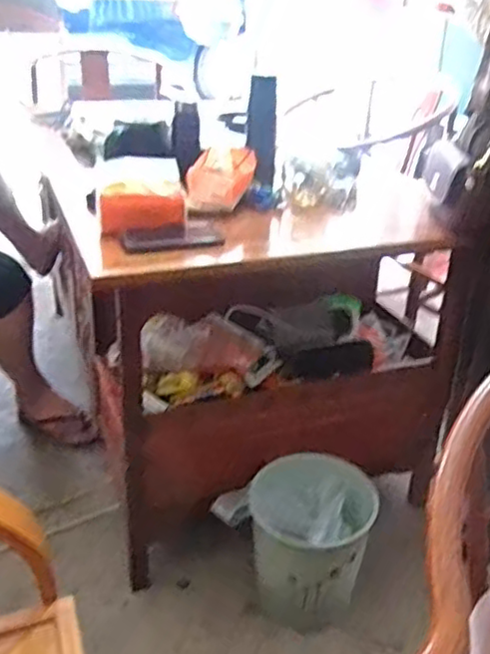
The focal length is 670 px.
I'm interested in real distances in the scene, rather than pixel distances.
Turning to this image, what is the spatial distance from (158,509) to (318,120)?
5.623ft

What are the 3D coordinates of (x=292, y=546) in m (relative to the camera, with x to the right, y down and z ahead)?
(0.083, 0.374, 1.166)

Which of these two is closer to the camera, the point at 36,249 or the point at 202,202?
the point at 202,202

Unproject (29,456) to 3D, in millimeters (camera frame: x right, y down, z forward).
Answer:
(-516, 308, 1654)

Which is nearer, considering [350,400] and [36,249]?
[350,400]

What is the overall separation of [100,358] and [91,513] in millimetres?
380

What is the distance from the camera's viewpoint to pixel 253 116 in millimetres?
1290

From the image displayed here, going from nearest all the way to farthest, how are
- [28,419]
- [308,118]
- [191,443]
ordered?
1. [191,443]
2. [28,419]
3. [308,118]

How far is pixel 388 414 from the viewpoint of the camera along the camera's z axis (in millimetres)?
1377

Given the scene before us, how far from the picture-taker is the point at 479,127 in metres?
1.120

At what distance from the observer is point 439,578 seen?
58.6 centimetres

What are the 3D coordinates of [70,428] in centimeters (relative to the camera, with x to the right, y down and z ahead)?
(-44.2, 25.5, 173.8)

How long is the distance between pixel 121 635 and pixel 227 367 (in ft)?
1.712

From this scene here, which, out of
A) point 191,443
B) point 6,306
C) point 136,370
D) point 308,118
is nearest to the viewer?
point 136,370

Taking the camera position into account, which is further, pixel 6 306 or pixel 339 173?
pixel 6 306

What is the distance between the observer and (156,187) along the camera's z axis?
1.100 metres

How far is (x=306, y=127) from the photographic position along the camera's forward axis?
242.3 cm

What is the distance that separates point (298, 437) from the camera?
1.361 m

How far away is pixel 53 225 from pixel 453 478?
1.437 metres

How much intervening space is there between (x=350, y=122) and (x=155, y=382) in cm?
166.6

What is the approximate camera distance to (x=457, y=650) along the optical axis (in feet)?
1.778

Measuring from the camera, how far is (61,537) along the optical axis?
1.473 m

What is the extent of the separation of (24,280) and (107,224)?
45.8 centimetres
